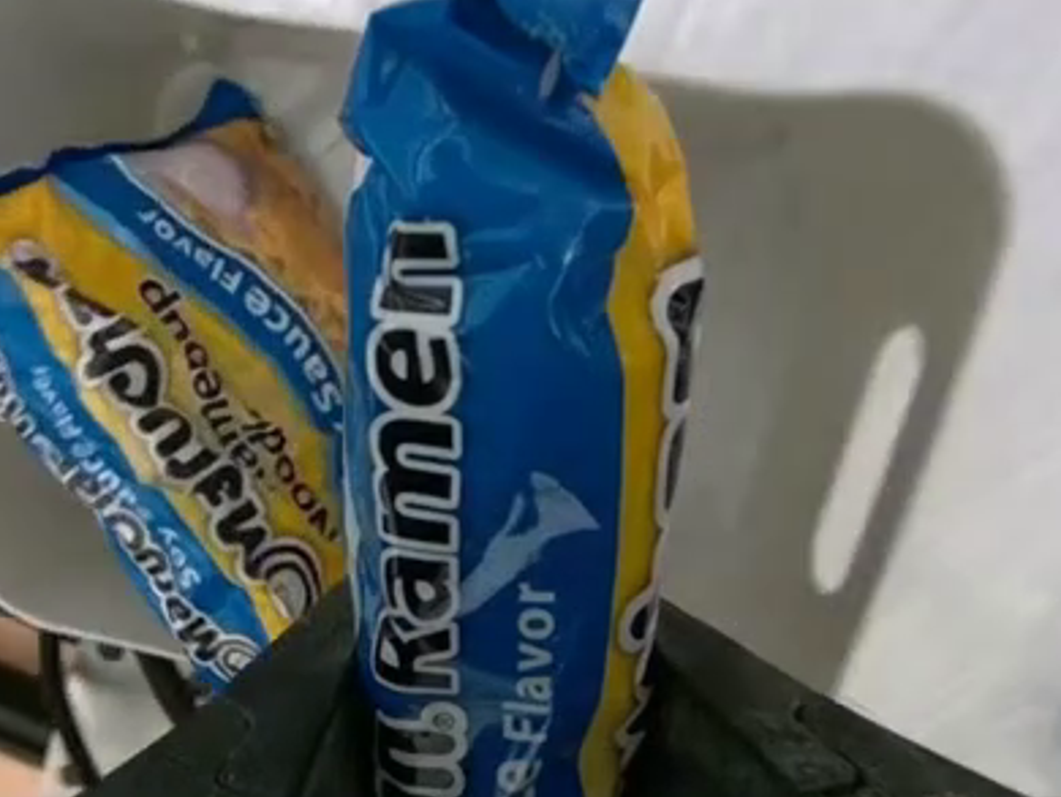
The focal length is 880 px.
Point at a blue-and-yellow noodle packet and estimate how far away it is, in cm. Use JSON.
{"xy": [526, 278], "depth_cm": 6.0}
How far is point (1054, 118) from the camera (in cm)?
20.6
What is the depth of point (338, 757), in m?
0.069
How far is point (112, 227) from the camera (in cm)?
16.6
